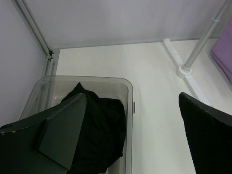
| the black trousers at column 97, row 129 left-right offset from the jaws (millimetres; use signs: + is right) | -89 |
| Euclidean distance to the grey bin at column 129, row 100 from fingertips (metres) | 0.329 |
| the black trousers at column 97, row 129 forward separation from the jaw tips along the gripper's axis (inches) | 3.3 |
